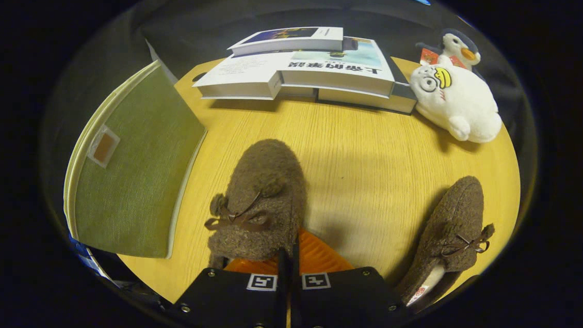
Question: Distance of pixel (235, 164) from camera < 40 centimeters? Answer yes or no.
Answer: yes

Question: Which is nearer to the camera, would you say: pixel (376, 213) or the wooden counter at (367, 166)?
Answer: Should be pixel (376, 213).

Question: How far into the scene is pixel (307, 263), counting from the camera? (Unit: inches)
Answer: I'd estimate 3.3 inches.

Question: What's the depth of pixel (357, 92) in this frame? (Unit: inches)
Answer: Somewhere near 8.2 inches.

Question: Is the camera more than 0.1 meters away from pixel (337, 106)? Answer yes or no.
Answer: yes

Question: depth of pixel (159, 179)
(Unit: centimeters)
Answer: It's 17.3 centimeters away.

